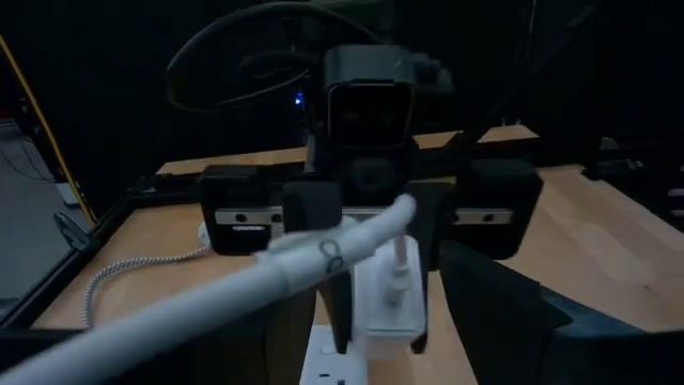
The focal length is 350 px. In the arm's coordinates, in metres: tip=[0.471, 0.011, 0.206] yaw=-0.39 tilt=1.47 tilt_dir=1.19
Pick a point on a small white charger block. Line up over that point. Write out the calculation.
Small white charger block: pixel (388, 327)
Spot straight below the gripper: (378, 277)
Error right in the picture ≈ 0.002 m
Error up in the picture ≈ -0.009 m
Picture right, in the arm's axes = (cos(yaw), sin(yaw)) = (cos(-0.39), sin(-0.39)) = (0.925, -0.380)
Picture up, in the arm's axes = (-sin(yaw), cos(yaw)) = (0.380, 0.925)
Move = error right · picture right + error up · picture up = 0.002 · (0.925, -0.380) + (-0.009) · (0.380, 0.925) = (-0.002, -0.009) m
Target = tip + move = (0.471, 0.011) + (-0.002, -0.009) = (0.469, 0.002) m
Length of the move = √((-0.002)² + (-0.009)²) = 0.009 m
Lined up to begin with (within 0.02 m)? 0.009 < 0.02, so yes
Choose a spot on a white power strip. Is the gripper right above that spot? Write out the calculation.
White power strip: pixel (331, 368)
Spot straight below the gripper: (378, 277)
Error right in the picture ≈ -0.034 m
Error up in the picture ≈ 0.082 m, after correcting for the viewing angle (in raw pixels, the point is below the landing spot)
Picture right, in the arm's axes = (cos(yaw), sin(yaw)) = (cos(-0.39), sin(-0.39)) = (0.925, -0.380)
Picture up, in the arm's axes = (-sin(yaw), cos(yaw)) = (0.380, 0.925)
Move = error right · picture right + error up · picture up = -0.034 · (0.925, -0.380) + 0.082 · (0.380, 0.925) = (0.000, 0.089) m
Target = tip + move = (0.471, 0.011) + (0.000, 0.089) = (0.471, 0.100) m
Length of the move = √(0.000² + 0.089²) = 0.089 m
Lined up (within 0.02 m)? 0.089 ≥ 0.02, so no
